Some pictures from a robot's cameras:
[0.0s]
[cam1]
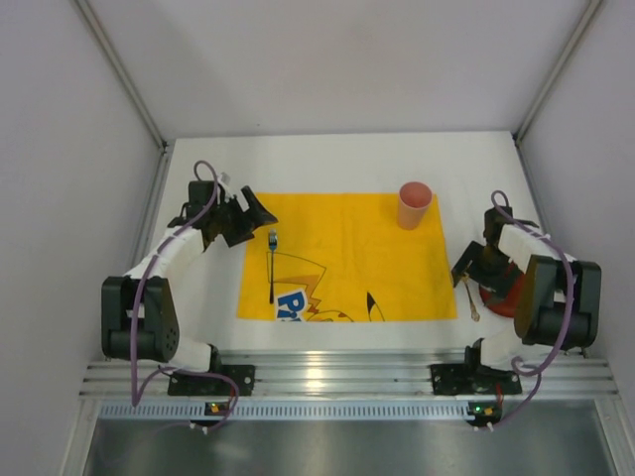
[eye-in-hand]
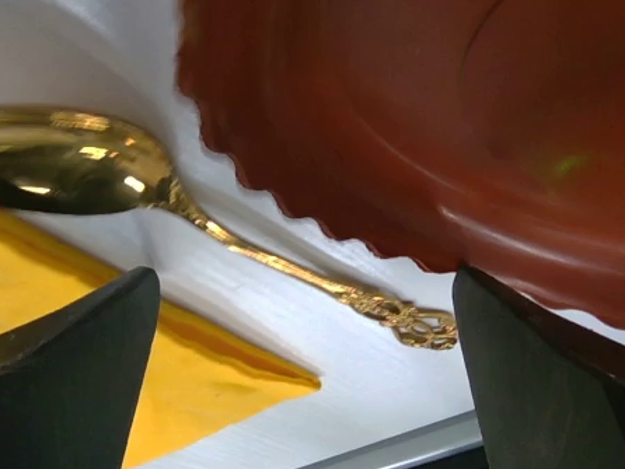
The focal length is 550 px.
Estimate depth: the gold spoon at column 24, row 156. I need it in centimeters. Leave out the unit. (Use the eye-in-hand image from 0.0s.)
9.9

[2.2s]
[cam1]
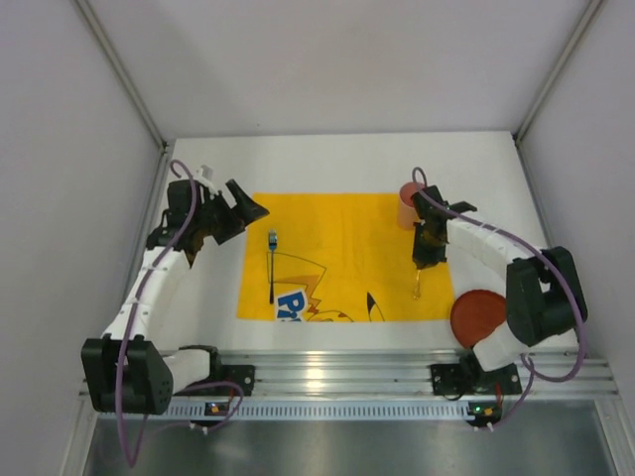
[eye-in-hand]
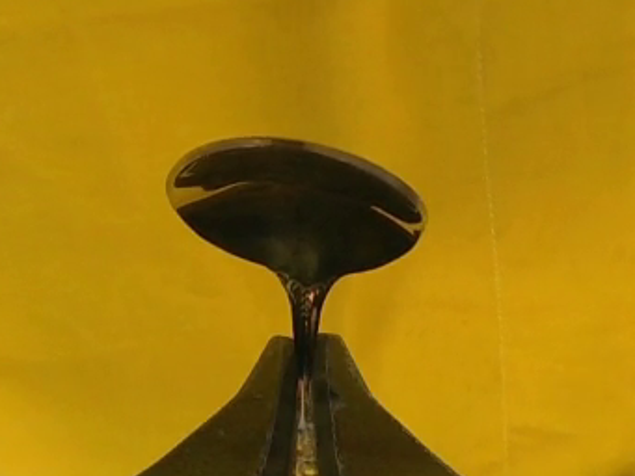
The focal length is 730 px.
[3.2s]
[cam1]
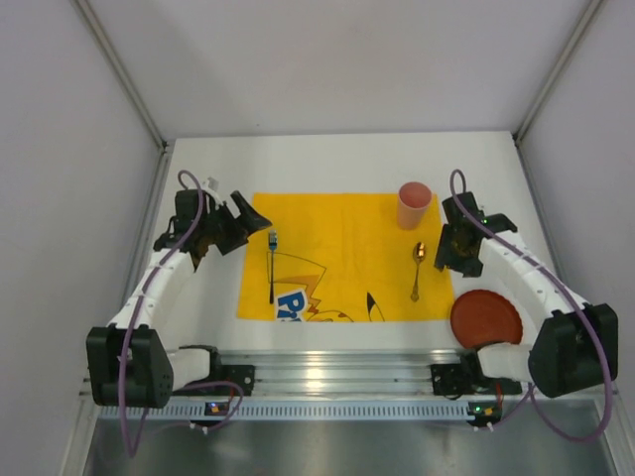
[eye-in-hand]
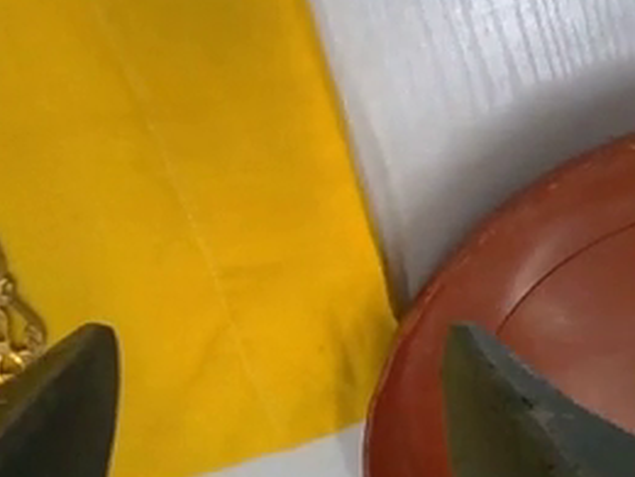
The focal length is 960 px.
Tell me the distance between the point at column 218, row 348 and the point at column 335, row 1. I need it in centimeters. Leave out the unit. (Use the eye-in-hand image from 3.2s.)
9.4

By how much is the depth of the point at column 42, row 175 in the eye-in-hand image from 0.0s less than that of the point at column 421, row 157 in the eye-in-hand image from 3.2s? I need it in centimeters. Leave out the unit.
12.1

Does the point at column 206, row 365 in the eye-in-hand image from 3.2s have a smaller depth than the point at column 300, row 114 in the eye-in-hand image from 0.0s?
No.

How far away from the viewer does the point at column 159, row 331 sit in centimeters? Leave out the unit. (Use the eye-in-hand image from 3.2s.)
24.3

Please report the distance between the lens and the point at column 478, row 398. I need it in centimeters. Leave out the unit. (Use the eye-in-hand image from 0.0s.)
13.2

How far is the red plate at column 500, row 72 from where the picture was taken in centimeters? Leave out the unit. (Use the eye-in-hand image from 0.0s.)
10.4

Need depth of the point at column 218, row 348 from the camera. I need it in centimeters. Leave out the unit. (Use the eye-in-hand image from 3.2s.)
24.7

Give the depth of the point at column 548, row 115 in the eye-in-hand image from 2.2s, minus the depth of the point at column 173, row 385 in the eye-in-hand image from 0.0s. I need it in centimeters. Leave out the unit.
-3.8

